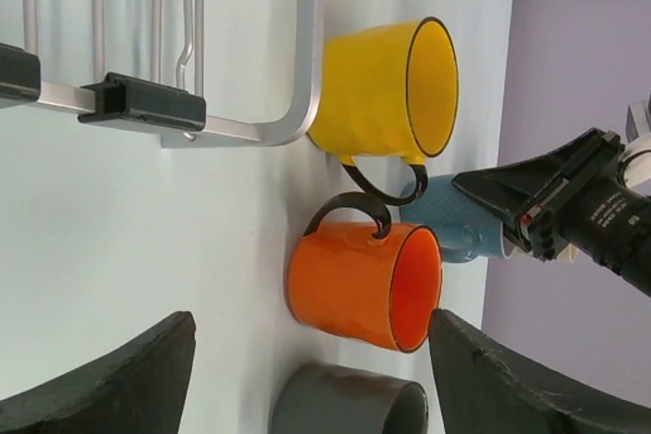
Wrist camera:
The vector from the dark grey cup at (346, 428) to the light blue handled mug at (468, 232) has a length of 9 in.
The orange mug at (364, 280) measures 5 in across.
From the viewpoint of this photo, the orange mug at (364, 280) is 12 in away.
